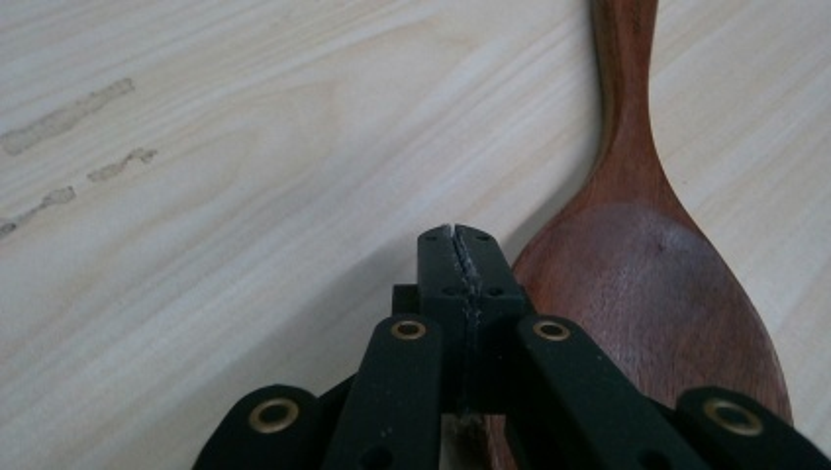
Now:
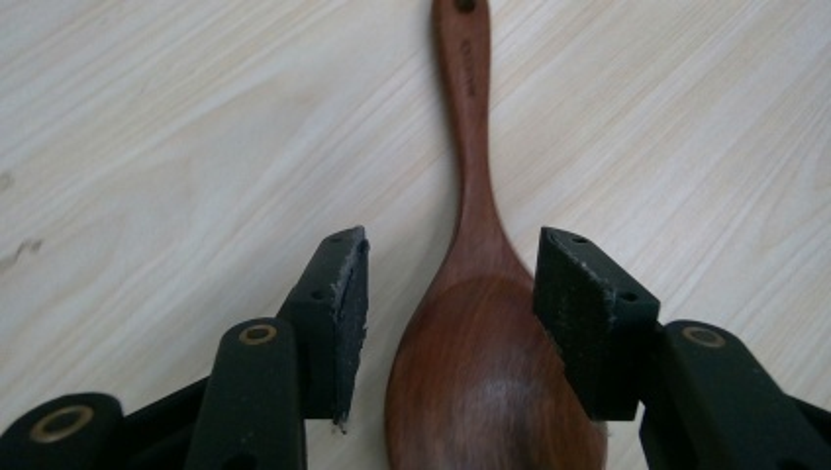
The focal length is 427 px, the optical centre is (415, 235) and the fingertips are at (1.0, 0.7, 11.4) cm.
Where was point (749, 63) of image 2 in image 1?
out of view
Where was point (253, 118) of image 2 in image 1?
[407, 51]
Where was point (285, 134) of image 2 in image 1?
[441, 69]
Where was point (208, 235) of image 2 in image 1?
[353, 163]
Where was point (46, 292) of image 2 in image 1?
[150, 209]
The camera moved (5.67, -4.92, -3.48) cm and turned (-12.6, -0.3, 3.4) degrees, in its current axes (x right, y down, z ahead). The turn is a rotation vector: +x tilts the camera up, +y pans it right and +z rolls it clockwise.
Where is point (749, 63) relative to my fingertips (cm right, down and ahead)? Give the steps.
In image 1: out of view, so can't triangulate
Depth by eye ~ 19.1 cm
Right of the camera ~ 15.1 cm
Down from the camera ~ -7.8 cm
From the fingertips = (right, down, depth) - fingertips = (15.1, -7.8, 19.1) - (1.0, 0.7, 11.4) = (14.1, -8.5, 7.7) cm
If I closed now, would that point be between the fingertips? no
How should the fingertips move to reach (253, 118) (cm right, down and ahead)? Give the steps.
In image 1: (407, 51)
Lens distortion: small
With the camera's turn undone = (407, 51) rotated by (12.6, 0.3, -3.4) degrees = (393, -73)
Parallax in y = -73 - 118 = -191 px
Pixels from centre = -73 - 235 = -308 px
Depth = (focal length * move down - pixels from centre * move ahead) / parallax = (427 * (-4.92) - (-308) * (-3.48)) / (-191) = (-2100.84 - 1071.84) / (-191) = -3172.68 / (-191) = 16.6 cm
Right of the camera = (x - centre x) * depth / focal length = (253 - 415) * 16.6 / 427 = -6.3 cm
Down from the camera = (y - centre y) * depth / focal length = (118 - 235) * 16.6 / 427 = -4.5 cm
From the fingertips = (right, down, depth) - fingertips = (-6.3, -4.5, 16.6) - (1.0, 0.7, 11.4) = (-7.3, -5.2, 5.2) cm
If I closed now, would that point be between the fingertips? no
